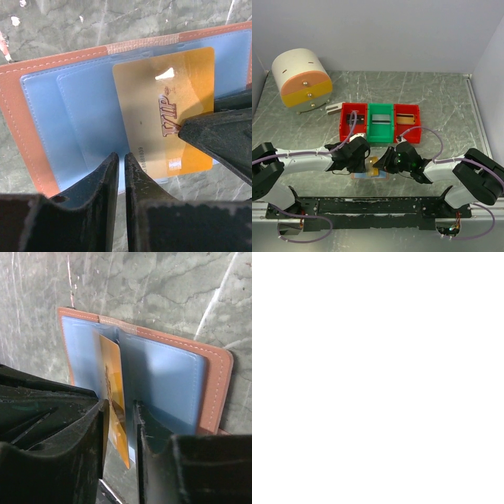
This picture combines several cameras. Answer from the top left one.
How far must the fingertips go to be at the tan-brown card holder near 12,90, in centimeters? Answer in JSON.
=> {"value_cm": 7.3}
